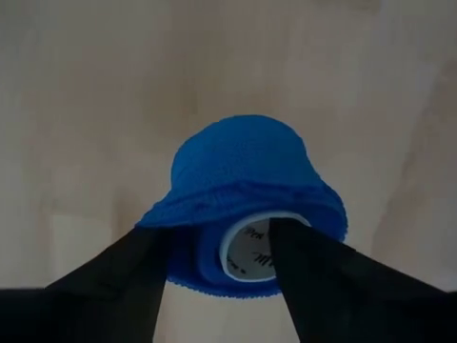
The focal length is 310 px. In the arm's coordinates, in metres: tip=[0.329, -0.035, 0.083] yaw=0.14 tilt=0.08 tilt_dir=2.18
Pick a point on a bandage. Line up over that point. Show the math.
Bandage: pixel (250, 206)
Going straight down, the gripper lands at: (218, 227)
Gap right in the picture ≈ 0.009 m
Gap up in the picture ≈ 0.014 m
Picture right, in the arm's axes = (cos(yaw), sin(yaw)) = (cos(0.14), sin(0.14)) = (0.990, 0.140)
Picture up, in the arm's axes = (-sin(yaw), cos(yaw)) = (-0.140, 0.990)
Move = gap right · picture right + gap up · picture up = 0.009 · (0.990, 0.140) + 0.014 · (-0.140, 0.990) = (0.007, 0.015) m
Goal = tip + move = (0.329, -0.035) + (0.007, 0.015) = (0.336, -0.020) m
Distance to move = √(0.007² + 0.015²) = 0.017 m
Lined up before the move (within 0.02 m)? 0.017 < 0.02, so yes
